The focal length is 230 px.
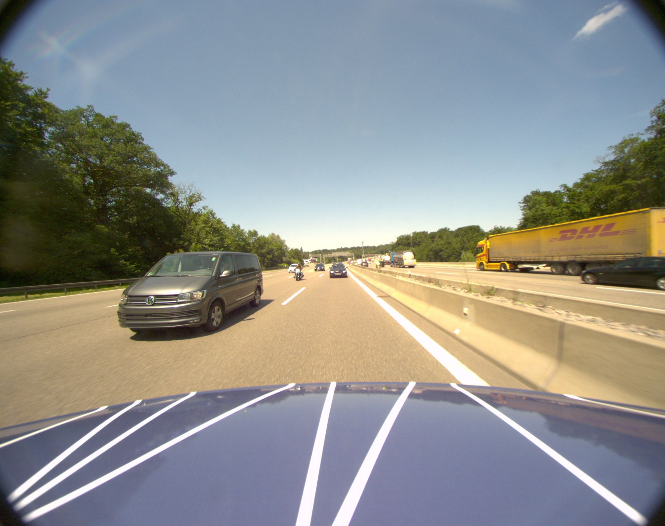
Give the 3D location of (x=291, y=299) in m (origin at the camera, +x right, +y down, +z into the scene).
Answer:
(-2.00, 1.56, 10.92)

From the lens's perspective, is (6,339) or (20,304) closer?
(6,339)

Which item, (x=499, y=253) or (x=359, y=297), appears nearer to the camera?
(x=359, y=297)

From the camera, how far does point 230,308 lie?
6277mm

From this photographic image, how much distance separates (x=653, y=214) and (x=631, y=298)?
830cm

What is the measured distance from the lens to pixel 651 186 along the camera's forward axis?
4117 cm

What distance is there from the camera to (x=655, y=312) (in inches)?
257

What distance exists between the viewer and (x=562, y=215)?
52310 mm

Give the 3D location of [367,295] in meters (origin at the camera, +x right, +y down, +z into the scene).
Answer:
(1.64, 1.44, 11.29)

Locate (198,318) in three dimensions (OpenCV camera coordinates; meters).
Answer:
(-2.90, 1.13, 5.01)

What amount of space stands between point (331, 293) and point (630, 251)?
695 inches

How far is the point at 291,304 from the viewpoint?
939cm

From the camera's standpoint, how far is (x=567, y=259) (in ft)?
57.2

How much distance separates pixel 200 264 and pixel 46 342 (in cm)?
363

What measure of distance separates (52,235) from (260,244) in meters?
46.8

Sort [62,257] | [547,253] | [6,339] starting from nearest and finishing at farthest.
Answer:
[6,339] < [547,253] < [62,257]

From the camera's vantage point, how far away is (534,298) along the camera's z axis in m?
9.29

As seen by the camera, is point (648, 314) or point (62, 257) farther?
point (62, 257)

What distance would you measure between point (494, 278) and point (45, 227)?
153 ft

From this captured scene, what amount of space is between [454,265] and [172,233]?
56.9m

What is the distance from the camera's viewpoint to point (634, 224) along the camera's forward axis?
13448 millimetres

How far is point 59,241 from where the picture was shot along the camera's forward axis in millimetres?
24916

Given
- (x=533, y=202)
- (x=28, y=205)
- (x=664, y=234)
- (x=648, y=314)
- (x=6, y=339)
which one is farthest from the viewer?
(x=533, y=202)
